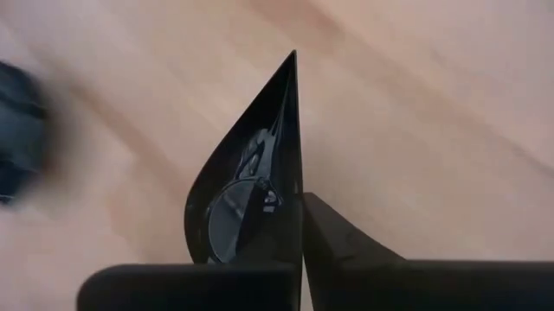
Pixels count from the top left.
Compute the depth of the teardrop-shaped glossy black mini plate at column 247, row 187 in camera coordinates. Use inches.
4.7 in
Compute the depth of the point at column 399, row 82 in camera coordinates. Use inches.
5.5 in
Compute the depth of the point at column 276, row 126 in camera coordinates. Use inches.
4.5 in
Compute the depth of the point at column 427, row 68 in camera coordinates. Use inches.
5.4 in
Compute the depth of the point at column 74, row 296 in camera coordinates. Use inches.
7.3 in
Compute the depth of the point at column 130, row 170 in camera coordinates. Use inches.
7.0 in
